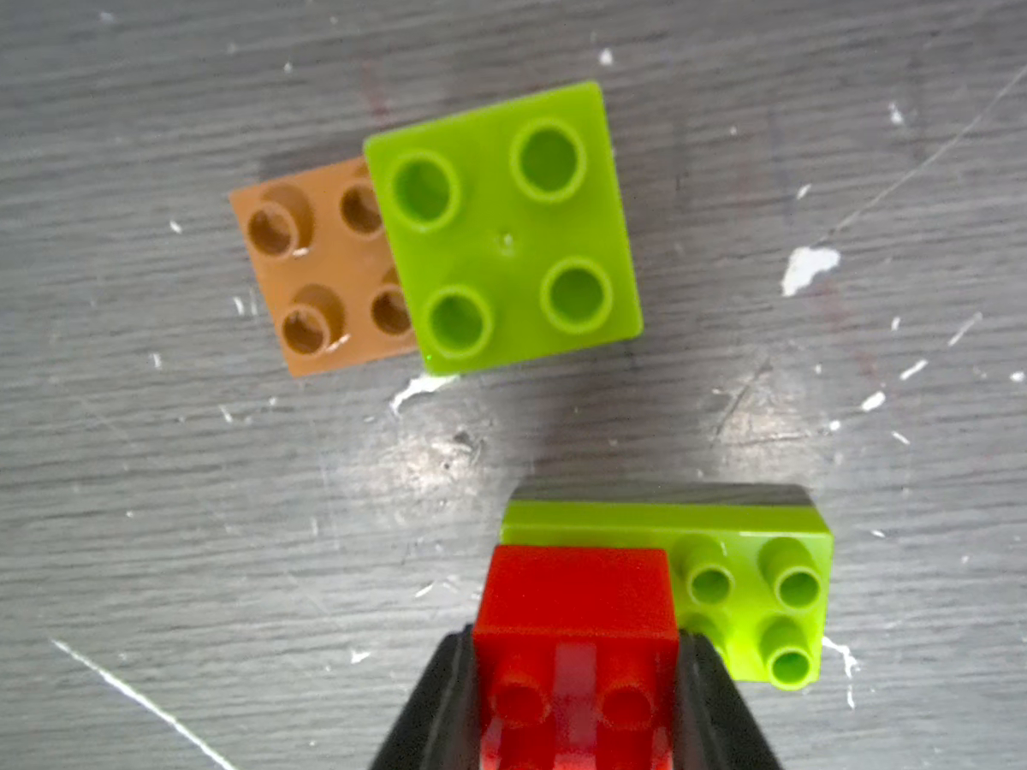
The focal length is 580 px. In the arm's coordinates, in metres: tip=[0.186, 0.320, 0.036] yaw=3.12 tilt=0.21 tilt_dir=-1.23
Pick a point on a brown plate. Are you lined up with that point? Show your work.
Brown plate: pixel (307, 280)
Going straight down, the gripper lands at: (599, 661)
Offset right in the image ≈ -0.051 m
Offset up in the image ≈ 0.057 m
Image right, in the arm's axes = (cos(yaw), sin(yaw)) = (cos(3.12), sin(3.12)) = (-1.000, 0.022)
Image up, in the arm's axes = (-sin(yaw), cos(yaw)) = (-0.022, -1.000)
Move = offset right × image right + offset up × image up = -0.051 × (-1.000, 0.022) + 0.057 × (-0.022, -1.000) = (0.050, -0.058) m
Goal = tip + move = (0.186, 0.320) + (0.050, -0.058) = (0.236, 0.262) m
Distance to move = √(0.050² + (-0.058)²) = 0.077 m
Lined up (within 0.02 m)? 0.077 ≥ 0.02, so no
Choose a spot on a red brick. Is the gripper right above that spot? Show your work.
Red brick: pixel (577, 589)
Going straight down, the gripper lands at: (599, 661)
Offset right in the image ≈ -0.004 m
Offset up in the image ≈ 0.011 m
Image right, in the arm's axes = (cos(yaw), sin(yaw)) = (cos(3.12), sin(3.12)) = (-1.000, 0.022)
Image up, in the arm's axes = (-sin(yaw), cos(yaw)) = (-0.022, -1.000)
Move = offset right × image right + offset up × image up = -0.004 × (-1.000, 0.022) + 0.011 × (-0.022, -1.000) = (0.004, -0.011) m
Goal = tip + move = (0.186, 0.320) + (0.004, -0.011) = (0.190, 0.309) m
Distance to move = √(0.004² + (-0.011)²) = 0.012 m
Lined up (within 0.02 m)? 0.012 < 0.02, so yes
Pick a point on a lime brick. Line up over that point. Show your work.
Lime brick: pixel (761, 572)
Going straight down, the gripper lands at: (599, 661)
Offset right in the image ≈ 0.029 m
Offset up in the image ≈ 0.007 m
Image right, in the arm's axes = (cos(yaw), sin(yaw)) = (cos(3.12), sin(3.12)) = (-1.000, 0.022)
Image up, in the arm's axes = (-sin(yaw), cos(yaw)) = (-0.022, -1.000)
Move = offset right × image right + offset up × image up = 0.029 × (-1.000, 0.022) + 0.007 × (-0.022, -1.000) = (-0.029, -0.006) m
Goal = tip + move = (0.186, 0.320) + (-0.029, -0.006) = (0.157, 0.314) m
Distance to move = √((-0.029)² + (-0.006)²) = 0.030 m
Lined up to begin with (within 0.02 m)? 0.030 ≥ 0.02, so no
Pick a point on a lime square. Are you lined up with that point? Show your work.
Lime square: pixel (507, 217)
Going straight down, the gripper lands at: (599, 661)
Offset right in the image ≈ -0.012 m
Offset up in the image ≈ 0.068 m
Image right, in the arm's axes = (cos(yaw), sin(yaw)) = (cos(3.12), sin(3.12)) = (-1.000, 0.022)
Image up, in the arm's axes = (-sin(yaw), cos(yaw)) = (-0.022, -1.000)
Move = offset right × image right + offset up × image up = -0.012 × (-1.000, 0.022) + 0.068 × (-0.022, -1.000) = (0.011, -0.068) m
Goal = tip + move = (0.186, 0.320) + (0.011, -0.068) = (0.197, 0.252) m
Distance to move = √(0.011² + (-0.068)²) = 0.069 m
Lined up (within 0.02 m)? 0.069 ≥ 0.02, so no
